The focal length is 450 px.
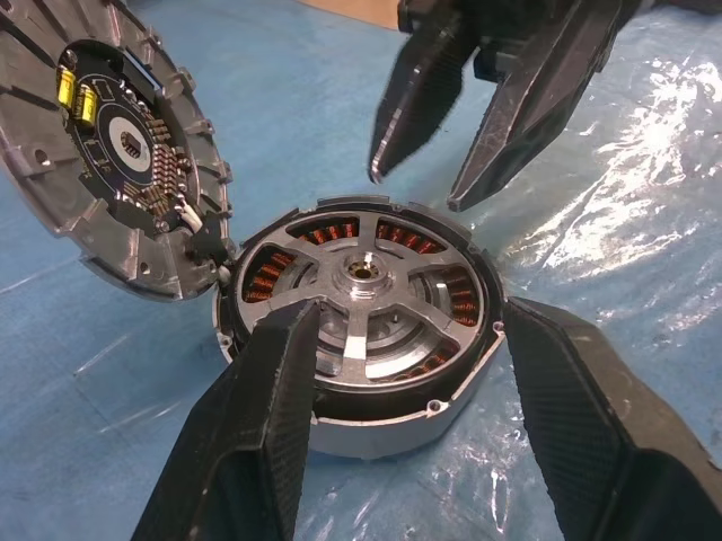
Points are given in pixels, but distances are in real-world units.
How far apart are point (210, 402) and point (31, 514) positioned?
0.104m

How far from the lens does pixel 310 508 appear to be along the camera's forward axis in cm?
13.2

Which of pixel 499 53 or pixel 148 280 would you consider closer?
pixel 148 280

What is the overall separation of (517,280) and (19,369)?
0.198 m

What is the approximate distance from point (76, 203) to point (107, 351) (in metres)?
0.093

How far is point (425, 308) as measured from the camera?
0.437 feet

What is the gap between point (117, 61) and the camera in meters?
0.121

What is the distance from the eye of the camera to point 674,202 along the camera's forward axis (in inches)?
9.02

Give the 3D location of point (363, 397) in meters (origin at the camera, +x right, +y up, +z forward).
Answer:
(0.001, -0.032, 0.115)

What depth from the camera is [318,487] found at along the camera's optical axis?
0.448 ft

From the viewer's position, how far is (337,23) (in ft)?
1.329

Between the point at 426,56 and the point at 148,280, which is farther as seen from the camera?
the point at 426,56

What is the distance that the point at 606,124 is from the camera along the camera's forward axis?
28.1 centimetres

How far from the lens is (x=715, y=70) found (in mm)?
335

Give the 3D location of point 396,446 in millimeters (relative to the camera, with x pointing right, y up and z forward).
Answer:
(10, -48, 124)

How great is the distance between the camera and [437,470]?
14.0 cm

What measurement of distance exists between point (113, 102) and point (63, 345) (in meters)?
0.099

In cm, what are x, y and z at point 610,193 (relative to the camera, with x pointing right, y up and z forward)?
(13.2, 4.3, 23.2)

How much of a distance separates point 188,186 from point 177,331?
0.058 metres

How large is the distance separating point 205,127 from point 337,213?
0.055 m

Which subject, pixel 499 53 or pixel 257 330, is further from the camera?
pixel 499 53

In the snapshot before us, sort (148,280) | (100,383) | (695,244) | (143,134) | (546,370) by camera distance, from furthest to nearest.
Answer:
(695,244) > (100,383) > (143,134) > (148,280) > (546,370)

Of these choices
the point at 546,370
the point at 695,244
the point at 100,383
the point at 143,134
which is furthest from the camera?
the point at 695,244
